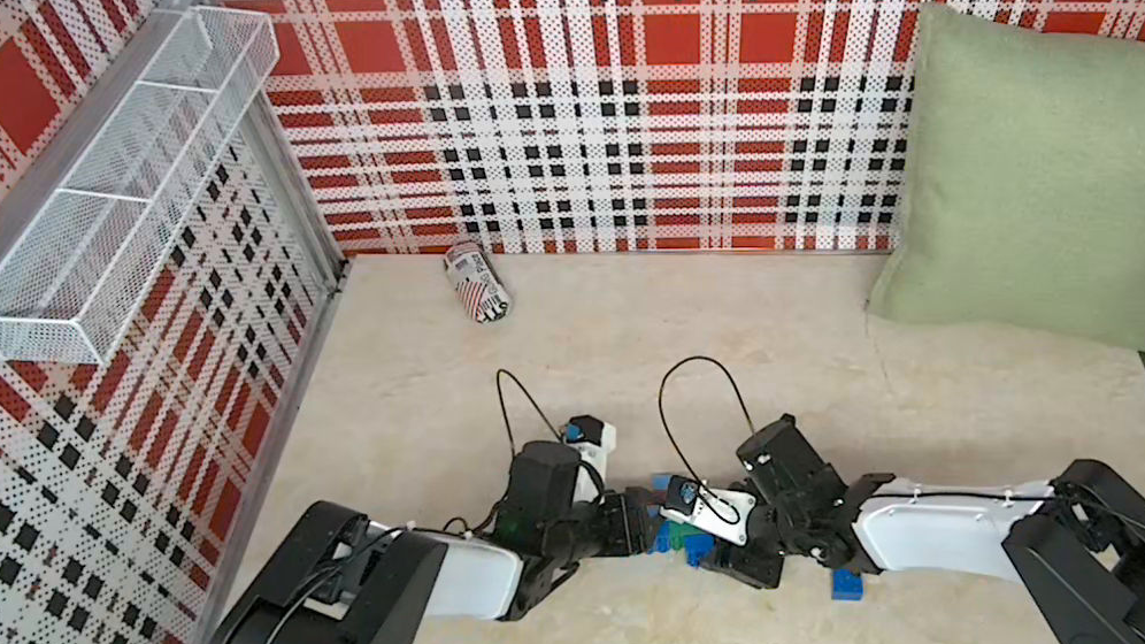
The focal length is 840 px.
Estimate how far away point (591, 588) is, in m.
0.925
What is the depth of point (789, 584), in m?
0.925
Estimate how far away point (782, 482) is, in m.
0.774
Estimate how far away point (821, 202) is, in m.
1.233
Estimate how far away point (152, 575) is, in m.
0.875
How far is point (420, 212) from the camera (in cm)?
122.0
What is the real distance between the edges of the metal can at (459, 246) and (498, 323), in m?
0.145
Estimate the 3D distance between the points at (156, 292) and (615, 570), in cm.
57.0
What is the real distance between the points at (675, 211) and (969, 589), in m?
0.657
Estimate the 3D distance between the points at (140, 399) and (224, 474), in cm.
18.2
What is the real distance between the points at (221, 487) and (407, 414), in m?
0.225
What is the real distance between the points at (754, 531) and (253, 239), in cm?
74.9
